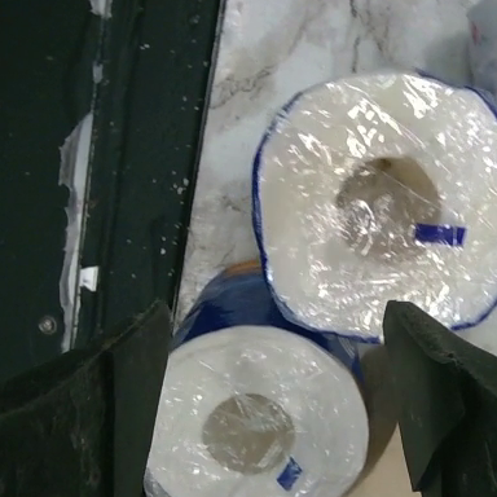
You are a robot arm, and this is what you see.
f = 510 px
Depth-wise, along the approach, the white roll at (385, 199) lies in front of the fingers by 52 millimeters.
The lateral correction needed for the white roll at (385, 199) is to the right.
